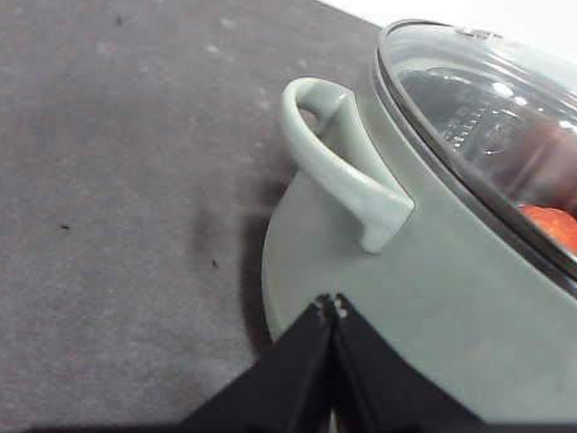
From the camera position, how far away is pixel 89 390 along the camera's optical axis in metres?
0.230

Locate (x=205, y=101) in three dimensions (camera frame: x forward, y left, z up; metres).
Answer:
(0.431, 0.061, 0.085)

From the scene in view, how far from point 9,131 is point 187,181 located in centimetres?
9.6

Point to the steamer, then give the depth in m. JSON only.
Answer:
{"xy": [448, 298], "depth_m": 0.179}

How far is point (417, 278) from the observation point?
0.187 metres

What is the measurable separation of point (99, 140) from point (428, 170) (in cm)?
22.4

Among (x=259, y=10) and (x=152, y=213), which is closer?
(x=152, y=213)

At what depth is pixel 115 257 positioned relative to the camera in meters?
0.284

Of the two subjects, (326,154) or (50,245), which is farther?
(50,245)

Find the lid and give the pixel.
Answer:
(550, 164)

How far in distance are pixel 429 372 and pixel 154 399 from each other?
0.370 feet

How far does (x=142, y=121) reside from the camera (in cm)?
37.7

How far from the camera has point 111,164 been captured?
0.332 meters

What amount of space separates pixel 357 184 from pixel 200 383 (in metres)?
0.121

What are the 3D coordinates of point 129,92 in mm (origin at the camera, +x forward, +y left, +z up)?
(397, 107, 84)

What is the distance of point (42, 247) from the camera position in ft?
0.889

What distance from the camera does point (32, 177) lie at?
300mm

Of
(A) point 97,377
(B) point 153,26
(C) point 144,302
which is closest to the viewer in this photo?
(A) point 97,377

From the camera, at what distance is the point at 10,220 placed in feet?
0.902
